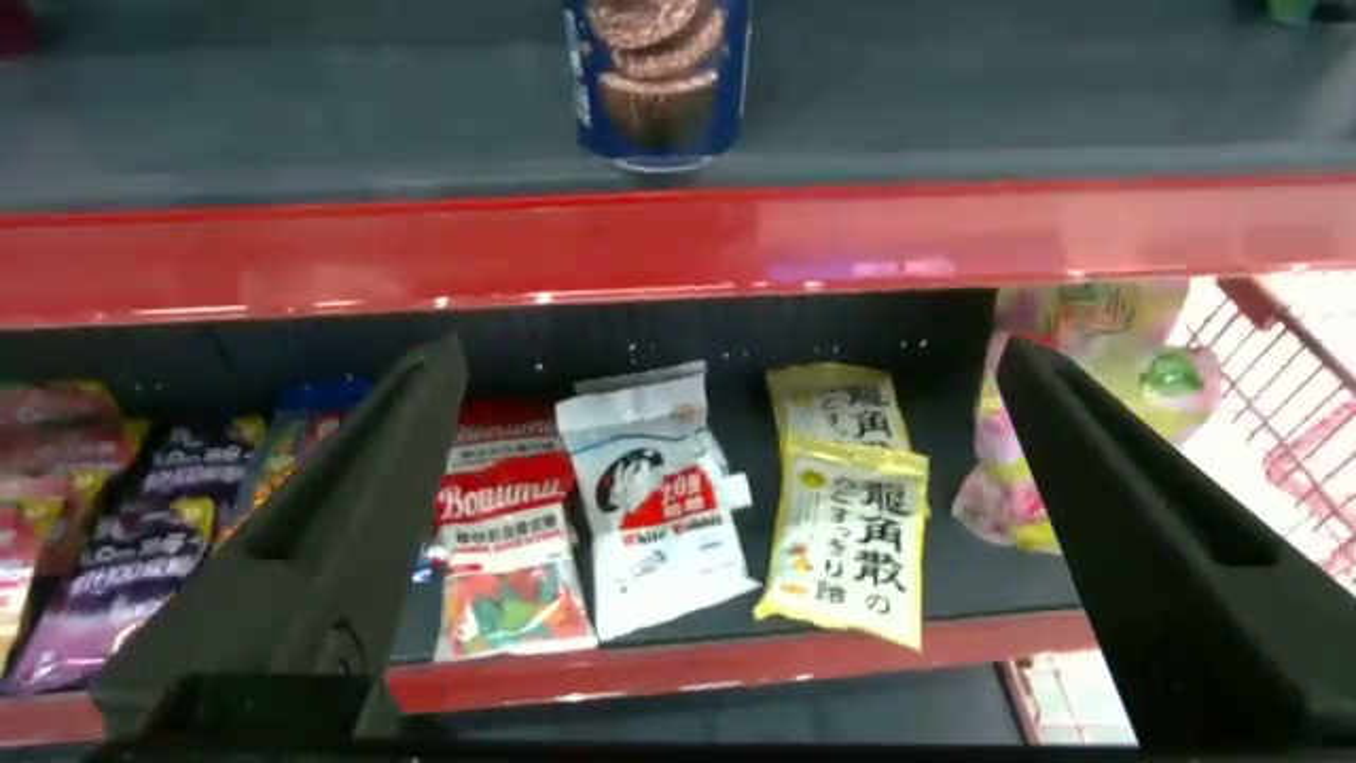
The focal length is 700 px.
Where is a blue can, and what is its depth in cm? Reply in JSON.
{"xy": [659, 85], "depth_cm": 23.6}
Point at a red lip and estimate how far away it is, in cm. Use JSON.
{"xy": [679, 253], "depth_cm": 26.1}
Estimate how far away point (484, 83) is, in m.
0.32
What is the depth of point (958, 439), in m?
0.70
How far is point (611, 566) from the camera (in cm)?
57.8
